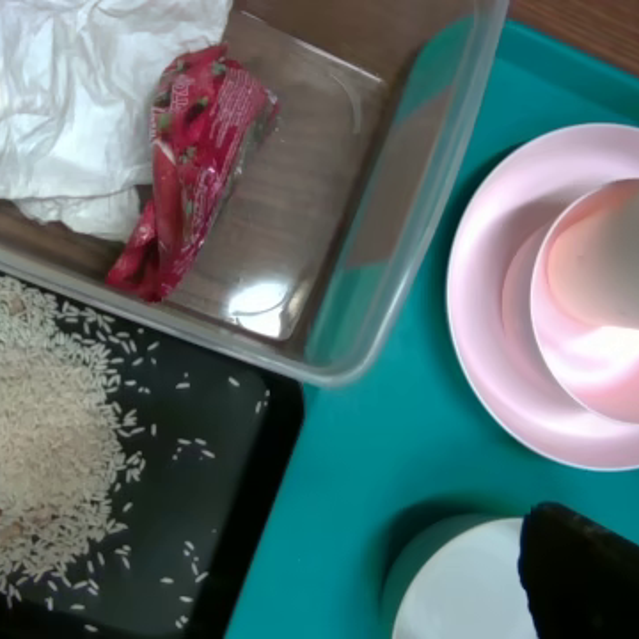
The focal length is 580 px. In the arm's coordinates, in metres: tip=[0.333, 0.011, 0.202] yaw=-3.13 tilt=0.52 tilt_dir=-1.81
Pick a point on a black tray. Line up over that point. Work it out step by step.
Black tray: at (229, 442)
Spot straight below the gripper: (191, 403)
Offset right in the image ≈ 0.020 m
Offset up in the image ≈ -0.021 m
Image right, in the arm's axes = (cos(yaw), sin(yaw)) = (cos(-3.13), sin(-3.13)) = (-1.000, -0.012)
Image up, in the arm's axes = (-sin(yaw), cos(yaw)) = (0.012, -1.000)
Move = offset right × image right + offset up × image up = 0.020 × (-1.000, -0.012) + (-0.021) × (0.012, -1.000) = (-0.020, 0.021) m
Target = tip + move = (0.333, 0.011) + (-0.020, 0.021) = (0.313, 0.032) m
Length of the move = √((-0.020)² + 0.021²) = 0.029 m
Lined up to begin with (within 0.02 m)? 0.029 ≥ 0.02, so no
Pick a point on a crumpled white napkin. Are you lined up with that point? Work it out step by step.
Crumpled white napkin: at (61, 107)
Spot straight below the gripper: (191, 403)
Offset right in the image ≈ -0.062 m
Offset up in the image ≈ 0.138 m
Image right, in the arm's axes = (cos(yaw), sin(yaw)) = (cos(-3.13), sin(-3.13)) = (-1.000, -0.012)
Image up, in the arm's axes = (-sin(yaw), cos(yaw)) = (0.012, -1.000)
Move = offset right × image right + offset up × image up = -0.062 × (-1.000, -0.012) + 0.138 × (0.012, -1.000) = (0.064, -0.137) m
Target = tip + move = (0.333, 0.011) + (0.064, -0.137) = (0.397, -0.126) m
Length of the move = √(0.064² + (-0.137)²) = 0.151 m
Lined up (within 0.02 m)? 0.151 ≥ 0.02, so no
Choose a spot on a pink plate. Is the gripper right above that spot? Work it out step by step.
Pink plate: at (513, 338)
Spot straight below the gripper: (191, 403)
Offset right in the image ≈ 0.172 m
Offset up in the image ≈ 0.035 m
Image right, in the arm's axes = (cos(yaw), sin(yaw)) = (cos(-3.13), sin(-3.13)) = (-1.000, -0.012)
Image up, in the arm's axes = (-sin(yaw), cos(yaw)) = (0.012, -1.000)
Move = offset right × image right + offset up × image up = 0.172 × (-1.000, -0.012) + 0.035 × (0.012, -1.000) = (-0.172, -0.037) m
Target = tip + move = (0.333, 0.011) + (-0.172, -0.037) = (0.161, -0.026) m
Length of the move = √((-0.172)² + (-0.037)²) = 0.176 m
Lined up (within 0.02 m)? 0.176 ≥ 0.02, so no
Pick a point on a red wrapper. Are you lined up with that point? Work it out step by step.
Red wrapper: at (196, 169)
Spot straight below the gripper: (191, 403)
Offset right in the image ≈ -0.002 m
Offset up in the image ≈ 0.105 m
Image right, in the arm's axes = (cos(yaw), sin(yaw)) = (cos(-3.13), sin(-3.13)) = (-1.000, -0.012)
Image up, in the arm's axes = (-sin(yaw), cos(yaw)) = (0.012, -1.000)
Move = offset right × image right + offset up × image up = -0.002 × (-1.000, -0.012) + 0.105 × (0.012, -1.000) = (0.003, -0.105) m
Target = tip + move = (0.333, 0.011) + (0.003, -0.105) = (0.336, -0.094) m
Length of the move = √(0.003² + (-0.105)²) = 0.105 m
Lined up (within 0.02 m)? 0.105 ≥ 0.02, so no
